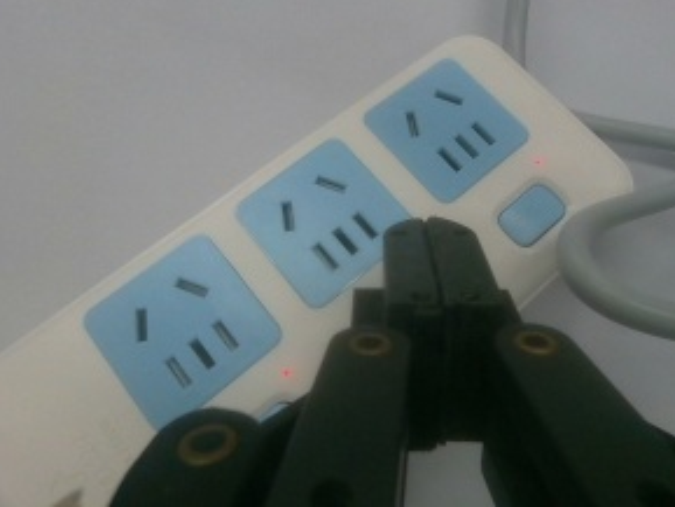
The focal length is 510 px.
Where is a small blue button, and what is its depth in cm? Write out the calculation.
Position in the image: (533, 213)
Opposite edges: (517, 200), (546, 230)
Size in pixels = √((546 − 517)² + (230 − 200)²) = 42 px
True size ≈ 1.1 cm
Depth = focal length × true size / size in pixels = 510 × 1.1 / 42 = 13.4 cm
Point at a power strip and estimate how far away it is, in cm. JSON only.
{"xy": [199, 330], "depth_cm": 11.5}
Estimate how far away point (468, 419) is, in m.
0.080
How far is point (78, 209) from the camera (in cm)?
15.4
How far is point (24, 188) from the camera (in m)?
0.155
